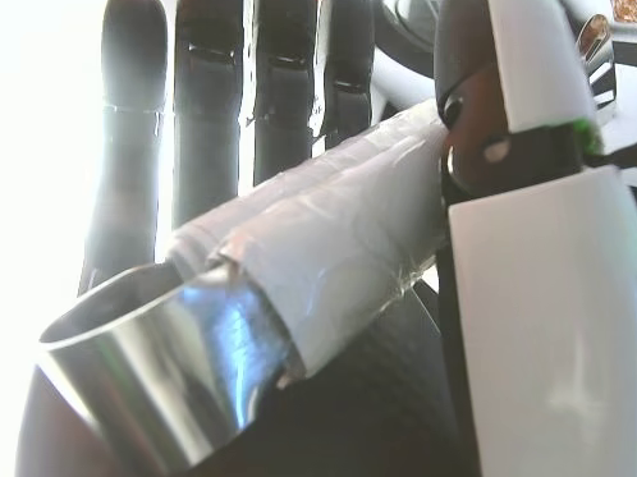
Question: Camera-to-point at (406, 7) range?
A) 30.8 centimeters B) 98.1 centimeters C) 55.0 centimeters D) 174.9 centimeters
Answer: A)

Question: What's the distance to the point at (386, 24) from the camera position?
A) 33.6 centimeters B) 15.3 centimeters
Answer: A)

Question: How far off is the point at (409, 45) from whoever took this picture?
A) 35.1 centimeters B) 70.8 centimeters C) 142.8 centimeters
Answer: A)

Question: Is the point at (417, 15) less than 80 centimeters from the camera?
A) Yes B) No
Answer: A)

Question: Now find how far the point at (386, 24) is from the point at (417, 15).
A) 1.3 centimeters B) 3.0 centimeters C) 4.6 centimeters D) 1.9 centimeters
Answer: B)

